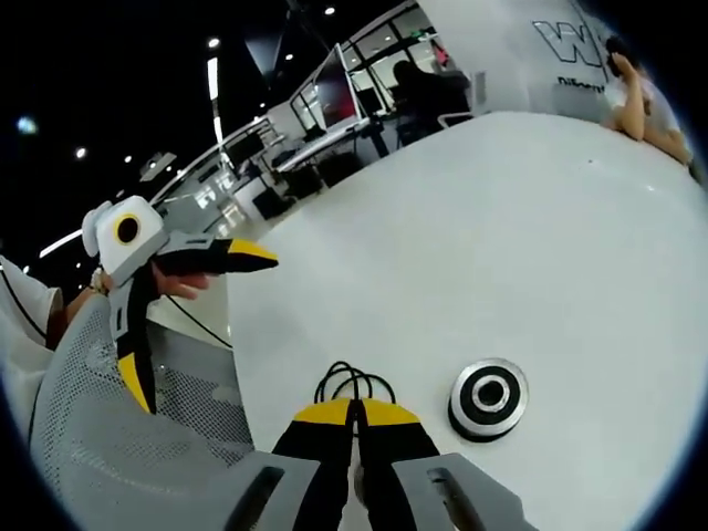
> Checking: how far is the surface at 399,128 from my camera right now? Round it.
Approximately 167 centimetres.
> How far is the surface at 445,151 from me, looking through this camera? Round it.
43 centimetres, roughly.
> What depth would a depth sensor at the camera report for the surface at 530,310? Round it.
Approximately 13 centimetres.
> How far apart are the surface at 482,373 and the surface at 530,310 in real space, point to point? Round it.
Estimated: 7 centimetres.
